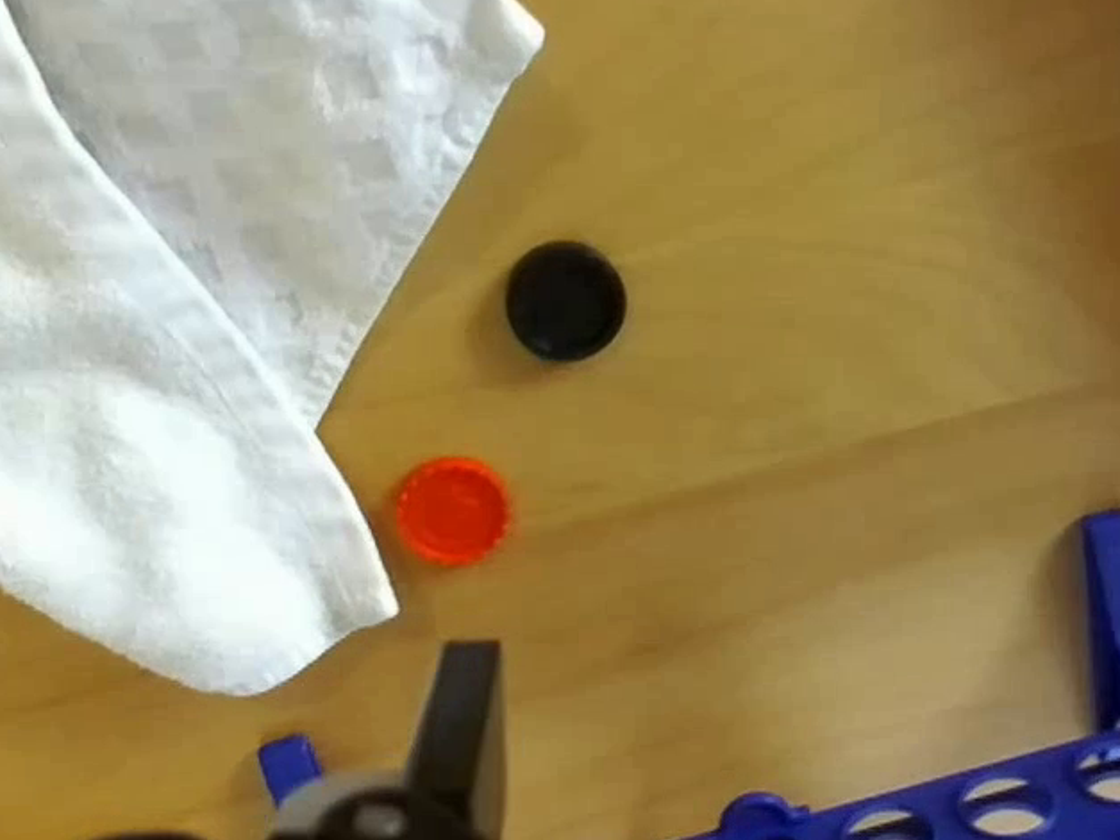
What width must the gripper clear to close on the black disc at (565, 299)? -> 3.2 cm
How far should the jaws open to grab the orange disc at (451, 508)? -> 3.3 cm
